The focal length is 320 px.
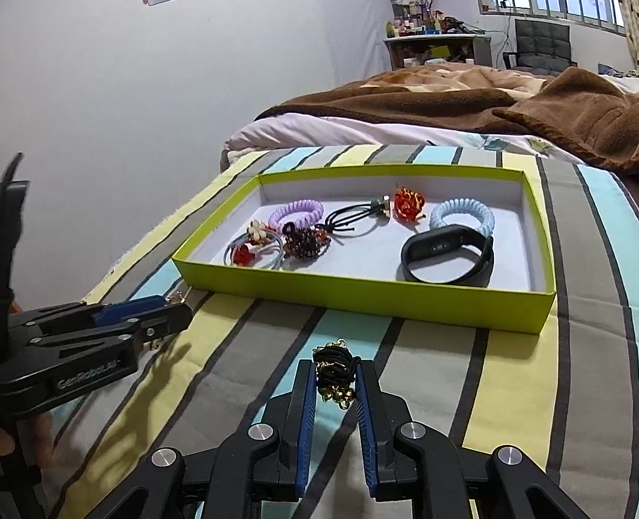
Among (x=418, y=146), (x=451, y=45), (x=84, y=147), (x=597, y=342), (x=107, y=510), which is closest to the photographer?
(x=107, y=510)

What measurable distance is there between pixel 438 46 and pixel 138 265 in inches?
102.56

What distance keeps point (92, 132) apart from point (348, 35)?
5.460 ft

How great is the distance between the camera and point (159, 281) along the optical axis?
29.0cm

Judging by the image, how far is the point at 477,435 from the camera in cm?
11.6

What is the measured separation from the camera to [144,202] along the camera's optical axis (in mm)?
1197

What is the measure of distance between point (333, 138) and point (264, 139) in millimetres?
197

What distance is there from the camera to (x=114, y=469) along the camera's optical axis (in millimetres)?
137

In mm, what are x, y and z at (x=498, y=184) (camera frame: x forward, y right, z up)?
(241, 156, 69)

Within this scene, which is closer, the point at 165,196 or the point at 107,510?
the point at 107,510

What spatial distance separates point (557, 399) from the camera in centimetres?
11.3

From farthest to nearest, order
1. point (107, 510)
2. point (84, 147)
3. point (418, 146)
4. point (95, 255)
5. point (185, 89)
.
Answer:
point (185, 89) → point (95, 255) → point (84, 147) → point (418, 146) → point (107, 510)

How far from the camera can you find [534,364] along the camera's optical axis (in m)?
0.133

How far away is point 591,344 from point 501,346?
0.060 meters

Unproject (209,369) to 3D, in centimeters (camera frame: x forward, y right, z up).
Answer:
(18.8, -7.2, -7.0)

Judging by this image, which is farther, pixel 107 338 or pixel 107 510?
pixel 107 338

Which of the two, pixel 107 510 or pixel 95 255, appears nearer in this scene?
pixel 107 510

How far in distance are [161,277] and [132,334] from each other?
6.59 inches

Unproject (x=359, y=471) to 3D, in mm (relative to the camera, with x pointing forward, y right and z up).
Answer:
(118, 18, -95)

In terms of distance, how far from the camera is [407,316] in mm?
179

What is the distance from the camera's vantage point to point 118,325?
0.142 meters

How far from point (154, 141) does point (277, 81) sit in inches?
28.87

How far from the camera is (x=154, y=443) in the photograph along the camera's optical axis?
0.494 feet
